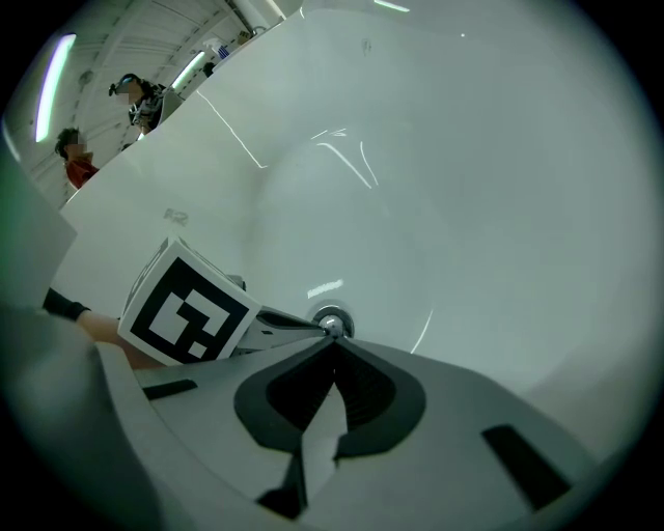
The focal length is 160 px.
Is the surface at 274,131 or is the surface at 294,337 the farther one from the camera?
The surface at 274,131 is deeper.
Is the distance from the camera to the surface at 219,152 smaller than the distance from the camera to the surface at 234,235?
Nope
closer to camera: the surface at 271,226 or the surface at 284,161?
The surface at 271,226 is nearer.
Estimate the distance between the camera and the surface at 203,335. Give it in millimetres. A rough figure will do.
Depth: 70 mm.
Distance from the surface at 294,337 to the surface at 219,152 in millimetres? A rough figure will do.
I'd say 707 mm.
